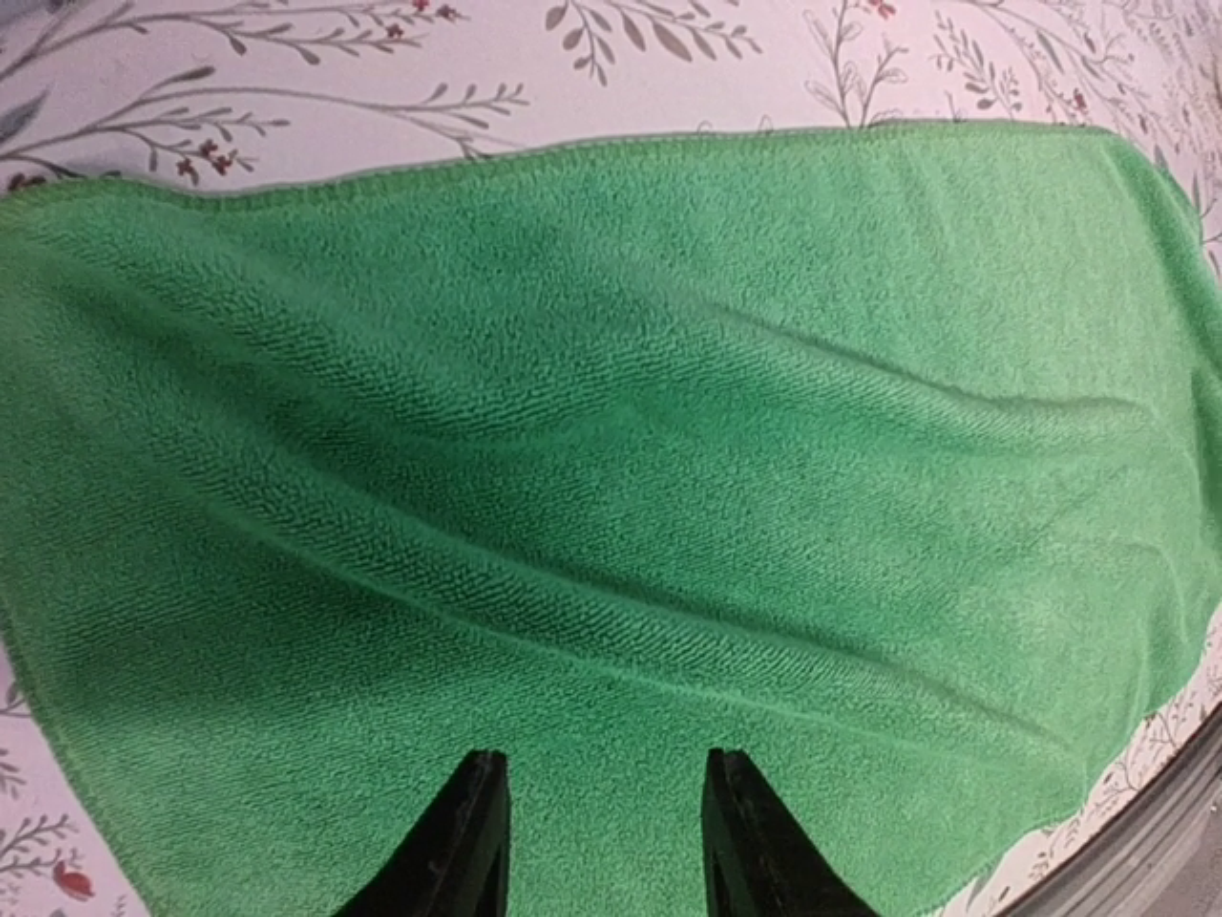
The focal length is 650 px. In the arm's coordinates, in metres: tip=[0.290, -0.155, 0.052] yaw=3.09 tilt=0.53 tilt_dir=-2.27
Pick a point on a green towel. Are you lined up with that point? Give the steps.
Green towel: pixel (604, 463)
Where the gripper would land: (535, 676)
Gap right in the image ≈ 0.016 m
Gap up in the image ≈ 0.048 m
Image right, in the arm's axes = (cos(yaw), sin(yaw)) = (cos(3.09), sin(3.09)) = (-0.999, 0.052)
Image up, in the arm's axes = (-sin(yaw), cos(yaw)) = (-0.052, -0.999)
Move = gap right * image right + gap up * image up = 0.016 * (-0.999, 0.052) + 0.048 * (-0.052, -0.999) = (-0.018, -0.047) m
Goal = tip + move = (0.290, -0.155) + (-0.018, -0.047) = (0.272, -0.202) m
Length of the move = sqrt((-0.018)^2 + (-0.047)^2) = 0.050 m
Lined up (within 0.02 m)? 0.050 >= 0.02, so no
